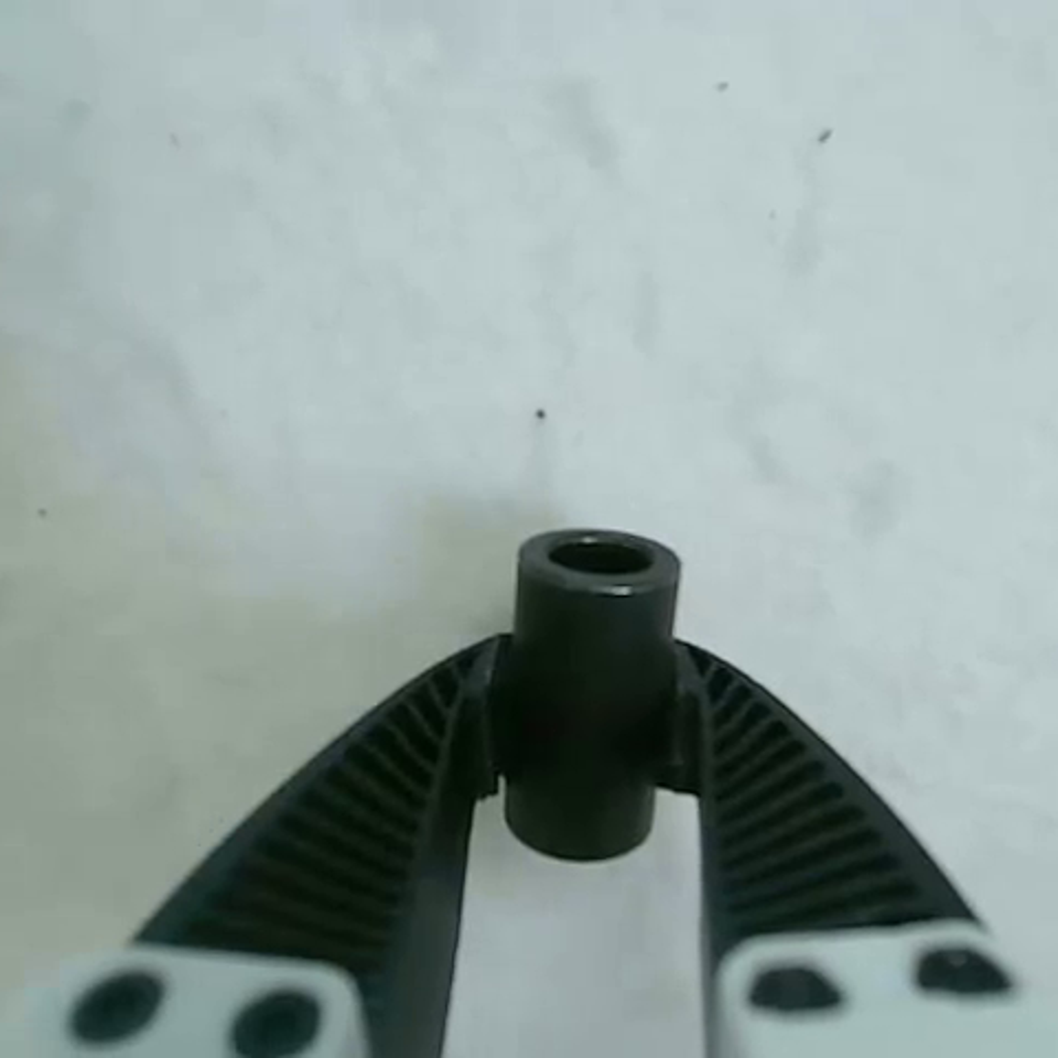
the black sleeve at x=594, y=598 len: 1.6 inches
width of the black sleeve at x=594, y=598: 0.8 inches
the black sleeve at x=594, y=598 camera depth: 4.3 inches
